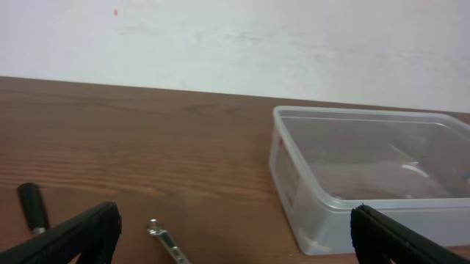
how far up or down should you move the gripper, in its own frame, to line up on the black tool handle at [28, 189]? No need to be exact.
down by 12 centimeters

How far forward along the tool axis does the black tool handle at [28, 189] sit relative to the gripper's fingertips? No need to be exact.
15 centimeters

